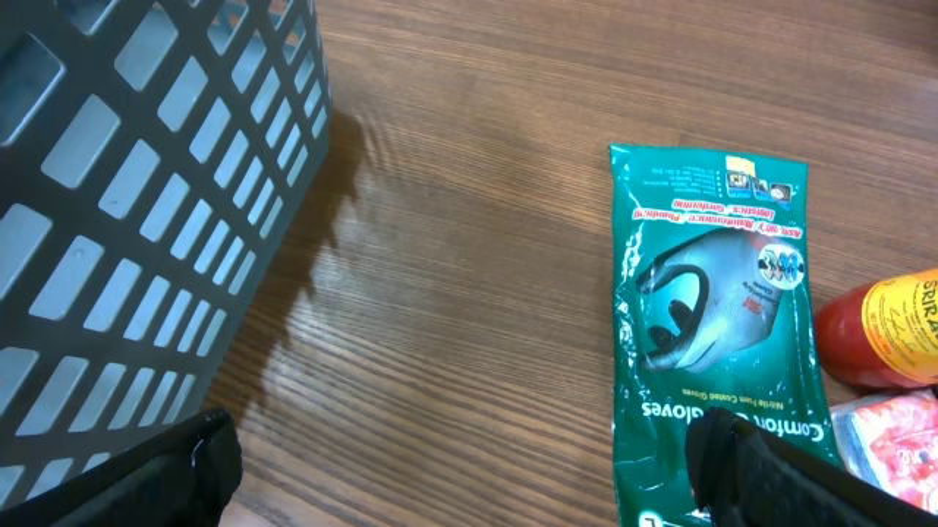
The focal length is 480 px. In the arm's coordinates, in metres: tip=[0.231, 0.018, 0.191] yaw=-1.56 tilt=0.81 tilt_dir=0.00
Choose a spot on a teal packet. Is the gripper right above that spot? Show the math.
Teal packet: pixel (711, 294)
Spot straight below the gripper: (463, 437)
Error right in the picture ≈ 0.157 m
Error up in the picture ≈ 0.086 m
Picture right, in the arm's axes = (cos(yaw), sin(yaw)) = (cos(-1.56), sin(-1.56)) = (0.011, -1.000)
Picture up, in the arm's axes = (-sin(yaw), cos(yaw)) = (1.000, 0.011)
Move = error right * picture right + error up * picture up = 0.157 * (0.011, -1.000) + 0.086 * (1.000, 0.011) = (0.088, -0.156) m
Goal = tip + move = (0.231, 0.018) + (0.088, -0.156) = (0.319, -0.138) m
Length of the move = sqrt(0.088^2 + (-0.156)^2) = 0.179 m
Lined up (within 0.02 m)? 0.179 >= 0.02, so no
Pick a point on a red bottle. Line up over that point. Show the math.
Red bottle: pixel (877, 322)
Spot straight below the gripper: (463, 437)
Error right in the picture ≈ 0.229 m
Error up in the picture ≈ 0.061 m
Picture right, in the arm's axes = (cos(yaw), sin(yaw)) = (cos(-1.56), sin(-1.56)) = (0.011, -1.000)
Picture up, in the arm's axes = (-sin(yaw), cos(yaw)) = (1.000, 0.011)
Move = error right * picture right + error up * picture up = 0.229 * (0.011, -1.000) + 0.061 * (1.000, 0.011) = (0.064, -0.228) m
Goal = tip + move = (0.231, 0.018) + (0.064, -0.228) = (0.295, -0.210) m
Length of the move = sqrt(0.064^2 + (-0.228)^2) = 0.237 m
Lined up before moving (within 0.02 m)? 0.237 >= 0.02, so no
